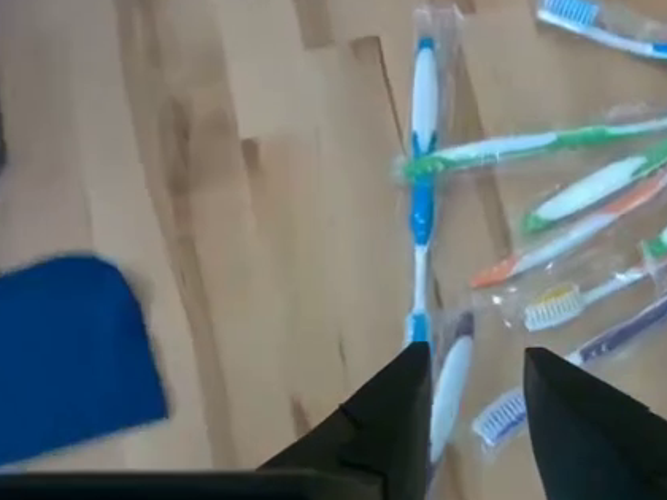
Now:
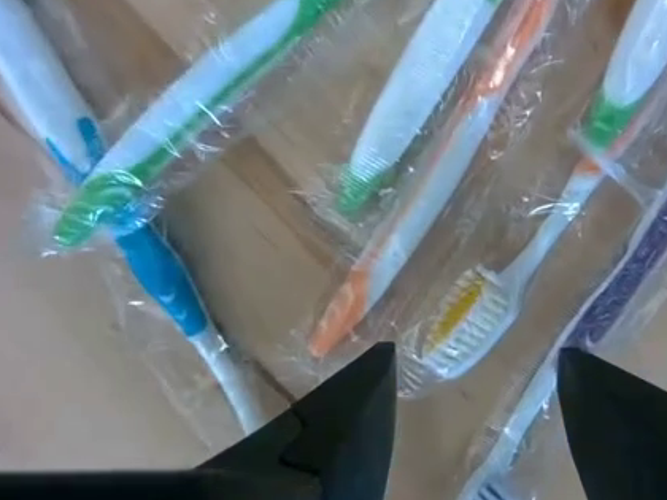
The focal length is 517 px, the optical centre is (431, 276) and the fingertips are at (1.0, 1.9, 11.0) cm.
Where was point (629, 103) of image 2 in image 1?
out of view
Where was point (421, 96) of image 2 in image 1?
[581, 200]
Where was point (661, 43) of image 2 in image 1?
out of view
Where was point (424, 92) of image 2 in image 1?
[583, 199]
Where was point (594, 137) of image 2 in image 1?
[650, 252]
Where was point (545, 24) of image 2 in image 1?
[648, 197]
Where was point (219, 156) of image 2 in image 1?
[476, 178]
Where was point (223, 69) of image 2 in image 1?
[506, 145]
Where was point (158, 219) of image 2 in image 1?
[435, 189]
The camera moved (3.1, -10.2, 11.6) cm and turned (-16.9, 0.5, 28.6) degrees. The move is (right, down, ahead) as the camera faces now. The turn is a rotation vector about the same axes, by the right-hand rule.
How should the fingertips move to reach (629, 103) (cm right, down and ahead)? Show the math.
In image 1: out of view, so can't triangulate
Estimated depth ~ 12.0 cm
Right of the camera = (x - centre x) * depth / focal length = (629 - 431) * 12.0 / 517 = 4.6 cm
Down from the camera = (y - centre y) * depth / focal length = (103 - 276) * 12.0 / 517 = -4.0 cm
From the fingertips = (right, down, depth) - fingertips = (4.6, -4.0, 12.0) - (1.0, 1.9, 11.0) = (3.6, -5.9, 1.0) cm
Between the fingers? no
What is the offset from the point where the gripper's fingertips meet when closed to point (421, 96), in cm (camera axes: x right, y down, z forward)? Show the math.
In image 1: (581, 200)
Lens distortion: small
Corrected for the turn = (581, 200) rotated by (16.9, -0.5, -28.6) degrees = (492, -33)
Shift in y = -33 - 96 = -129 px
Pixels from centre = -33 - 276 = -309 px
Depth = (focal length * move down - pixels from centre * move ahead) / shift = (517 * (-10.2) - (-309) * 11.6) / (-129) = (-5273.4 - (-3584.4)) / (-129) = -1689 / (-129) = 13.1 cm
Right of the camera = (x - centre x) * depth / focal length = (421 - 431) * 13.1 / 517 = -0.3 cm
Down from the camera = (y - centre y) * depth / focal length = (96 - 276) * 13.1 / 517 = -4.6 cm
From the fingertips = (right, down, depth) - fingertips = (-0.3, -4.6, 13.1) - (1.0, 1.9, 11.0) = (-1.3, -6.5, 2.1) cm
Between the fingers? no
